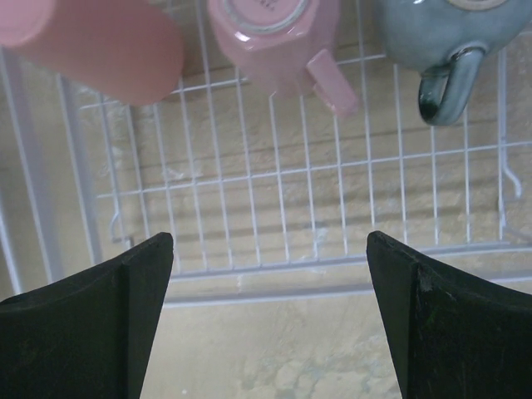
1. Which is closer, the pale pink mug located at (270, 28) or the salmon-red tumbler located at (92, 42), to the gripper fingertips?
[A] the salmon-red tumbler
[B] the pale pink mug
[B]
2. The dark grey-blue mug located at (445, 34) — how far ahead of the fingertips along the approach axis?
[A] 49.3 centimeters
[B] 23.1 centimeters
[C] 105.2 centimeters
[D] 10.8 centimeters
[D]
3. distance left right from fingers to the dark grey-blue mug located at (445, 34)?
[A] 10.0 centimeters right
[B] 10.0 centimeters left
[A]
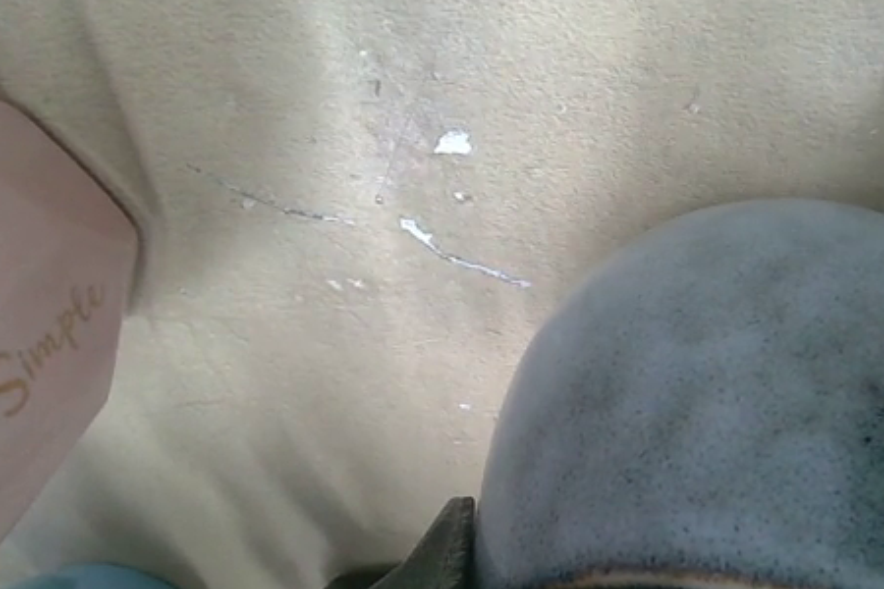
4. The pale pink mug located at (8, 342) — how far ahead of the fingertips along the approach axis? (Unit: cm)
0.8 centimeters.
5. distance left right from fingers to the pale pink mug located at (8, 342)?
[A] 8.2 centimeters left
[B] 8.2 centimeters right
[A]
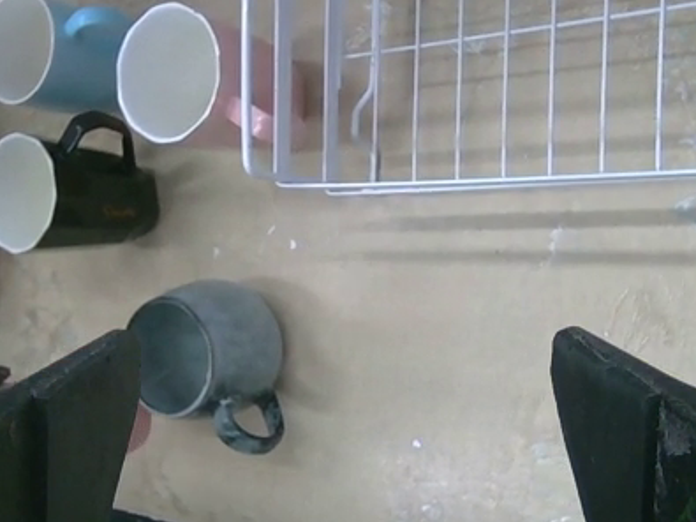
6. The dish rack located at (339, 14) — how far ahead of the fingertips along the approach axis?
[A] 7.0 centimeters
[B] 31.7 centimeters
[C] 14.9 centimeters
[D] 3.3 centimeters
[B]
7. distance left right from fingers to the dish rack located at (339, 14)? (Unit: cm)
0.5 centimeters left.
